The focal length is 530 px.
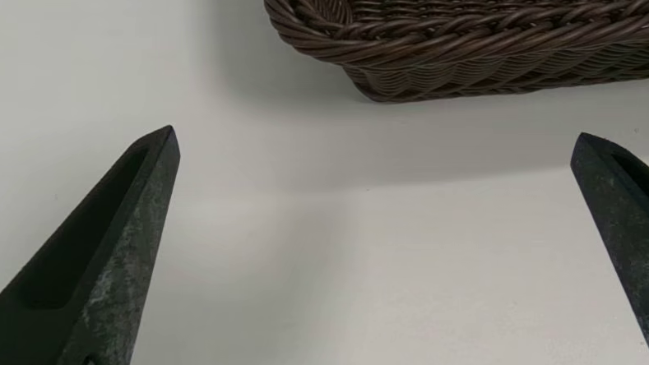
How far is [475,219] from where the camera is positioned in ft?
0.881

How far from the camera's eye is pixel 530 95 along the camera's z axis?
0.292 m

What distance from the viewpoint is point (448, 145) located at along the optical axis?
28.6 centimetres

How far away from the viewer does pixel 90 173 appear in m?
0.302

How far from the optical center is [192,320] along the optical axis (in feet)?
0.865

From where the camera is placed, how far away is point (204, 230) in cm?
28.1

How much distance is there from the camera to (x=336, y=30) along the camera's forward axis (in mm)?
199

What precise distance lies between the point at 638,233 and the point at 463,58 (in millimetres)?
114

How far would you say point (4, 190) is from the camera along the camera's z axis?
0.992 ft

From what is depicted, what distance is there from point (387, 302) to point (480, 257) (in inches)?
2.01

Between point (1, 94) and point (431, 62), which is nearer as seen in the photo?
point (431, 62)

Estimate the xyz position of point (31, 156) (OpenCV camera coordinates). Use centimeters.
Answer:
(-17.1, -1.5, 31.0)

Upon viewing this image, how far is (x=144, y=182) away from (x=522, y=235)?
212mm

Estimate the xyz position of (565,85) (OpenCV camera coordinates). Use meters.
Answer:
(0.134, -0.054, 0.290)

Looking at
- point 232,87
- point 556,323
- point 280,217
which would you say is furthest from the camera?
point 232,87

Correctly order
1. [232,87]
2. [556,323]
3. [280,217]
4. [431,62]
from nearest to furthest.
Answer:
1. [431,62]
2. [556,323]
3. [280,217]
4. [232,87]

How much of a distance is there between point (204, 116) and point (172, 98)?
0.025 meters

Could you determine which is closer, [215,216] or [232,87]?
[215,216]

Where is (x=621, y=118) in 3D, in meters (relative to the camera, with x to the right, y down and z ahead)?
(0.160, -0.034, 0.282)

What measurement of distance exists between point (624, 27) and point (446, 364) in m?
0.159

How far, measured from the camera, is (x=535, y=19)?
0.193 m

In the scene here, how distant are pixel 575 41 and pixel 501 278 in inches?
4.64

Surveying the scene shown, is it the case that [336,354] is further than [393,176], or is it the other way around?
[393,176]
